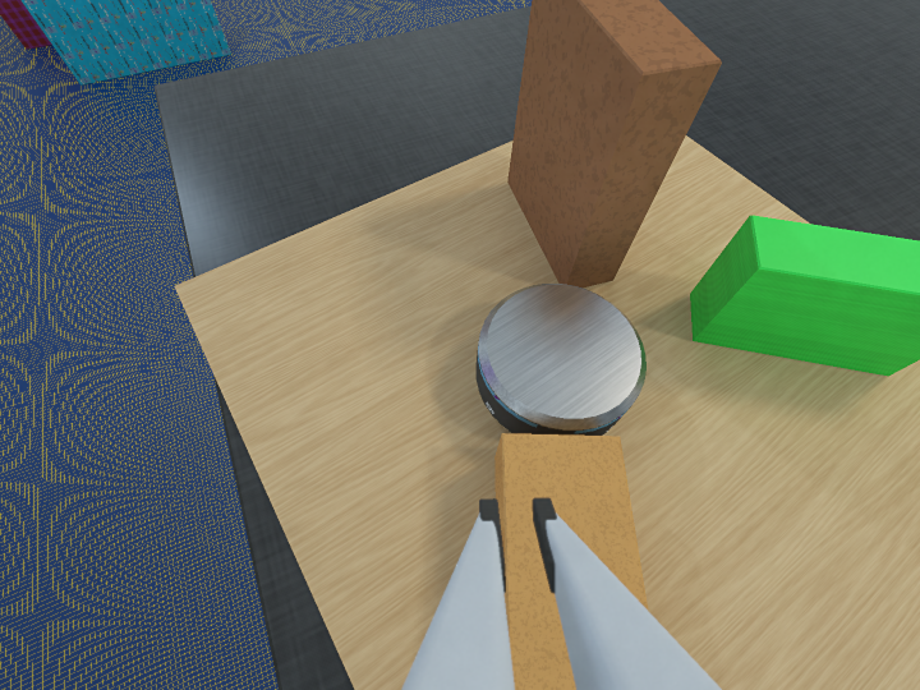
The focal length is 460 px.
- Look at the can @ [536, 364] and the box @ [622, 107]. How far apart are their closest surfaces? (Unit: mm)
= 18
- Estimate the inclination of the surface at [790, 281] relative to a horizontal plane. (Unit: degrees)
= 90
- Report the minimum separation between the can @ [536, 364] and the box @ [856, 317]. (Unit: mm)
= 48
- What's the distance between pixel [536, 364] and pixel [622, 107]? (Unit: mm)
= 116
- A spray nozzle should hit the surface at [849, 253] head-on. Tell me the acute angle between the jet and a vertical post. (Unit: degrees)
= 0
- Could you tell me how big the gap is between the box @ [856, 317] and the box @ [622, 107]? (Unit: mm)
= 48
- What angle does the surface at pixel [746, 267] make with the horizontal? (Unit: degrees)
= 90
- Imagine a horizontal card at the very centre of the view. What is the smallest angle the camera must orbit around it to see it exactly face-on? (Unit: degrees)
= 30
